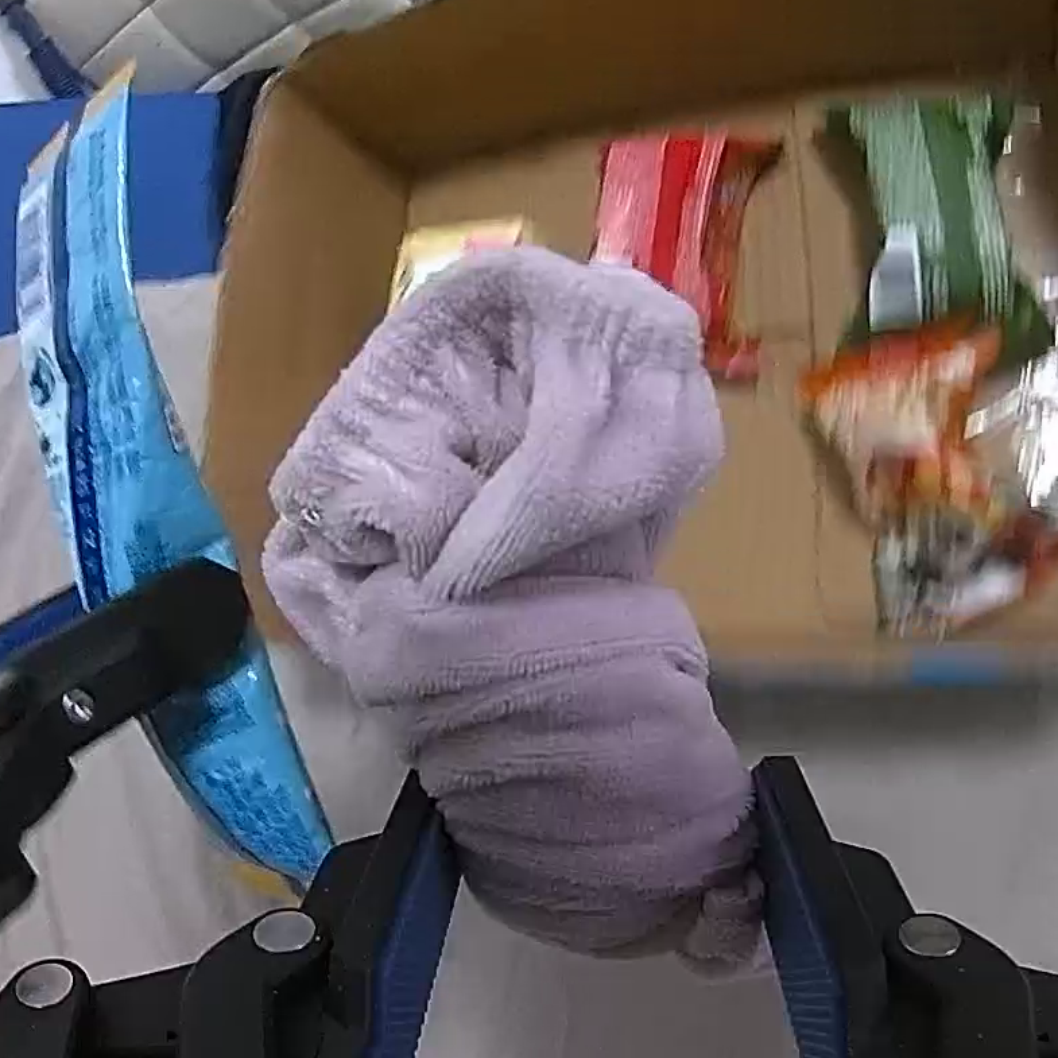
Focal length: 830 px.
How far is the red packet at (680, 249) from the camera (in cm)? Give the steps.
Physical size ~ 5.5 cm
Edge pixels: (594, 240), (738, 255)
Size in the image = sqrt((738 - 594)**2 + (255 - 240)**2) = 145 px
Distance from the camera = focal length * physical size / size in the image = 830 * 5.5 / 145 = 31.5 cm
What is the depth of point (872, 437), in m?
0.249
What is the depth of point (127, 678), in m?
0.106
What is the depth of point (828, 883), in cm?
8.7
